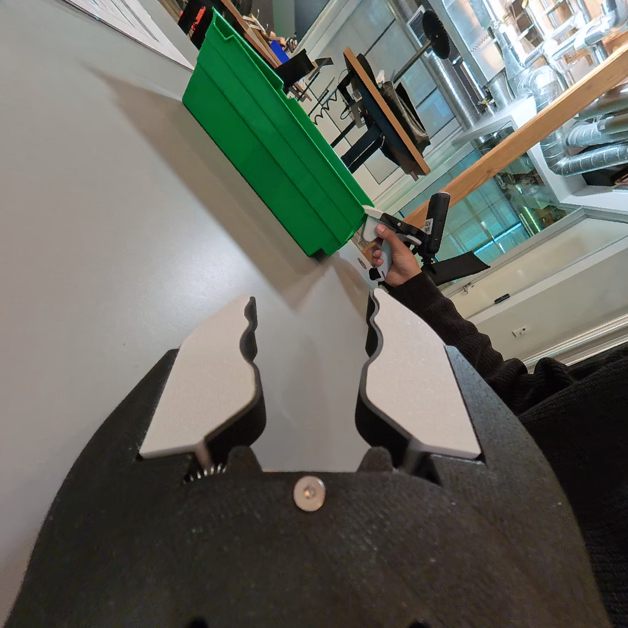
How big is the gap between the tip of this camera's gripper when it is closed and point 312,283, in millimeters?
204

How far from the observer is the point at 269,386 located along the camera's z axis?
0.19 metres

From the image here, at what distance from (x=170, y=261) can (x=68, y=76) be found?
0.598 ft

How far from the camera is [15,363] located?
3.90 inches

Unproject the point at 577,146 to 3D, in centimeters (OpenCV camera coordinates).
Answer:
(293.1, -186.6, 292.8)

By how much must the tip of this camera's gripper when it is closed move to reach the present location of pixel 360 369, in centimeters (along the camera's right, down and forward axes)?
(5.6, 7.6, 17.1)

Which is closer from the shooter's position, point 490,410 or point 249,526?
point 249,526

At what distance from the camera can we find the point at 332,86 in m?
4.58

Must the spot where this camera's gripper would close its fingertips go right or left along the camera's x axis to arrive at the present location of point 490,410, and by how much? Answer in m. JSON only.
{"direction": "right", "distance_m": 0.047}

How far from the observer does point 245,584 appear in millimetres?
40

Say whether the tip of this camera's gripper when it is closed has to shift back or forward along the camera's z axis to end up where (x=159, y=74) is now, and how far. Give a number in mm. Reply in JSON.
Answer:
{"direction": "forward", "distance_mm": 203}

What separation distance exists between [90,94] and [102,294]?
203 mm

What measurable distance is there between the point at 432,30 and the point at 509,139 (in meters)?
1.23

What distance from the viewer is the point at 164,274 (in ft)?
0.57

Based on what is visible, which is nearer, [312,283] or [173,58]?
[312,283]

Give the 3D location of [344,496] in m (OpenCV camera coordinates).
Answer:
(0.006, 0.034, 0.049)

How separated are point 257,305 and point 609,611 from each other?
341 mm

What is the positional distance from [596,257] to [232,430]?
3.52 m

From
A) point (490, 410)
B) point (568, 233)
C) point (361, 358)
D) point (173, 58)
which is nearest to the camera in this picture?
point (490, 410)

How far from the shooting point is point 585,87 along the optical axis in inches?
79.90

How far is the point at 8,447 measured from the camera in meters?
0.09

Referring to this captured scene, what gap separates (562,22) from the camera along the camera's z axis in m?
2.99

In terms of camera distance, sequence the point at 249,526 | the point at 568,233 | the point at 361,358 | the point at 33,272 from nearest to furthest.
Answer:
the point at 249,526 < the point at 33,272 < the point at 361,358 < the point at 568,233

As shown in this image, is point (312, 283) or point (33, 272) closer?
point (33, 272)

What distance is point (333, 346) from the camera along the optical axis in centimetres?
29.5

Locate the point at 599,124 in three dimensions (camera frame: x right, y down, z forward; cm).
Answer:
(249.9, -165.5, 230.5)
